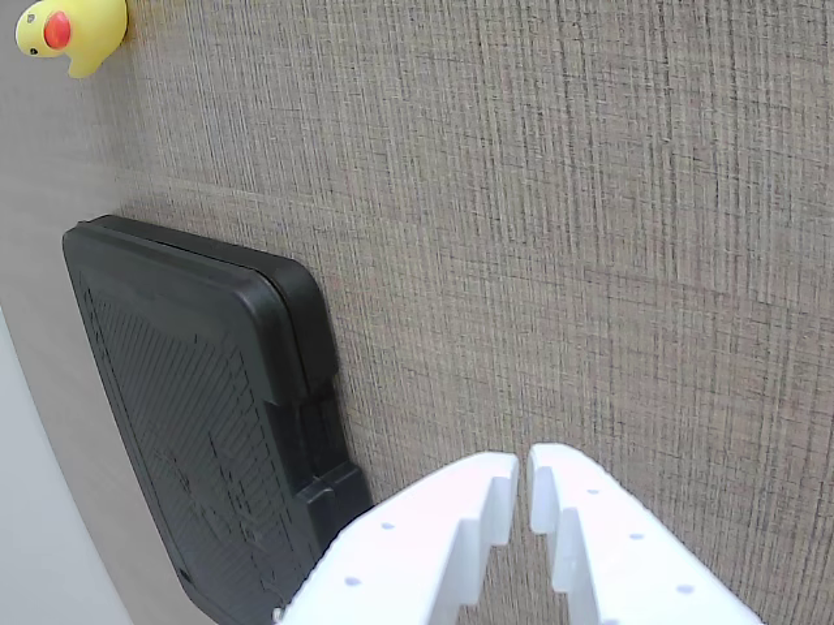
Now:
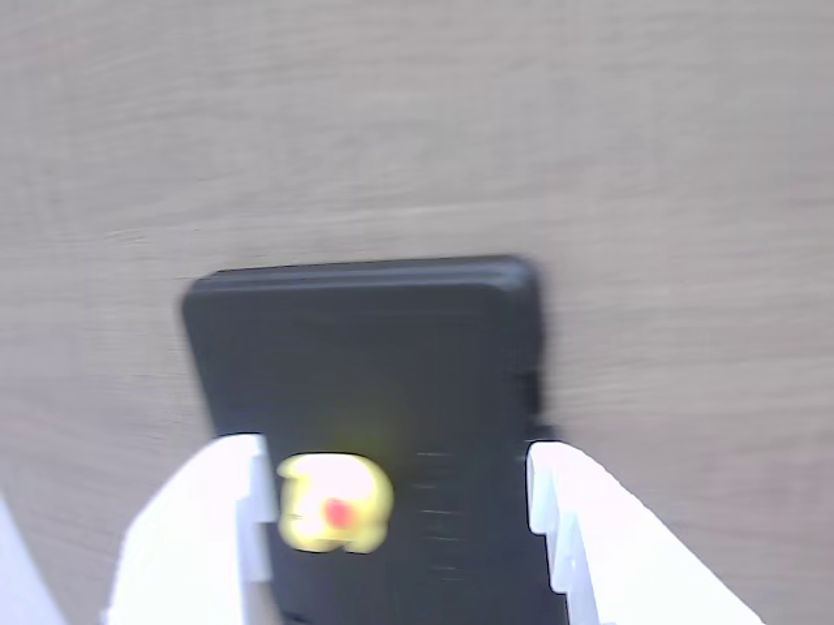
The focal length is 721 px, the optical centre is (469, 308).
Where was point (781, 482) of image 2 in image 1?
out of view
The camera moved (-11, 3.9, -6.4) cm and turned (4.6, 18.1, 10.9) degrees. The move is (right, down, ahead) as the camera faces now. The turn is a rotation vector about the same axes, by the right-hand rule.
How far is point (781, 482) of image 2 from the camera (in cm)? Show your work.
Same point in image 1: out of view, so can't triangulate
Depth by eye: about 21.3 cm
